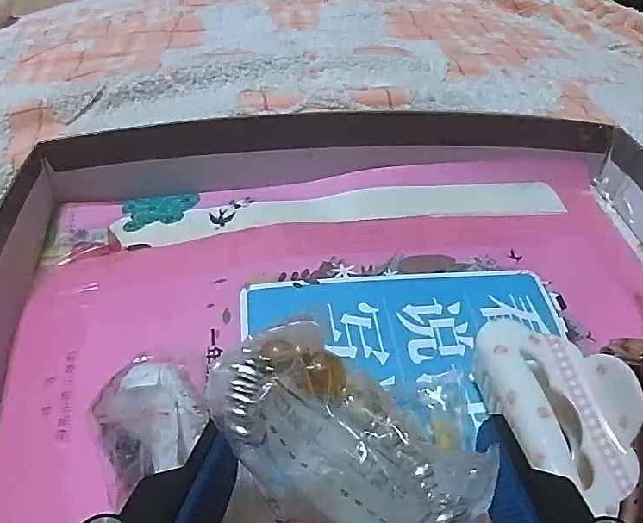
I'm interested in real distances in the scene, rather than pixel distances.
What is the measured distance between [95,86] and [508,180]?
0.940 ft

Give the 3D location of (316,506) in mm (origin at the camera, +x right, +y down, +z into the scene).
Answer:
(-1, 50, 102)

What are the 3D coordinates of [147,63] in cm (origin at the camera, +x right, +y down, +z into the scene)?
(-13.6, -15.6, 38.0)

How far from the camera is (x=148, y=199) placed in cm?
24.7

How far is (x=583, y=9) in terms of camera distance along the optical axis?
0.59 meters

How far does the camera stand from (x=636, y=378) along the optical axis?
13.5 cm

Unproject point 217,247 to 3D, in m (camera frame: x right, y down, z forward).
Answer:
(-0.044, -0.006, 0.221)

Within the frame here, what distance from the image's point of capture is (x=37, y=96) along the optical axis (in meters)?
0.34

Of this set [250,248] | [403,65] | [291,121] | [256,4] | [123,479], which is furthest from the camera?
[256,4]

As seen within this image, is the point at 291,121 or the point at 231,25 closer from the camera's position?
the point at 291,121

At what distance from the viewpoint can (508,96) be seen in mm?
356

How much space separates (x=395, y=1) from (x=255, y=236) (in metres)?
0.42

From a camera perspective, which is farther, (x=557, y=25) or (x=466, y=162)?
(x=557, y=25)

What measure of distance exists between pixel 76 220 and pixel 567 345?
21.6 cm

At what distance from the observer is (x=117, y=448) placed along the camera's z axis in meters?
0.13

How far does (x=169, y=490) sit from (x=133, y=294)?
13.0cm

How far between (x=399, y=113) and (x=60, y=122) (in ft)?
0.71

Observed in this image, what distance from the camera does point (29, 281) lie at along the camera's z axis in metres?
0.20

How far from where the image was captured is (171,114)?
1.016 ft

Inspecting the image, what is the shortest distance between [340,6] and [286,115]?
1.057 feet

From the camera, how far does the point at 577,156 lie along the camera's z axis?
26.3 centimetres

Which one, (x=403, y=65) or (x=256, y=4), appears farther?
(x=256, y=4)

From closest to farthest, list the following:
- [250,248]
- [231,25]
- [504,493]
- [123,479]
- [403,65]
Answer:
[504,493] < [123,479] < [250,248] < [403,65] < [231,25]
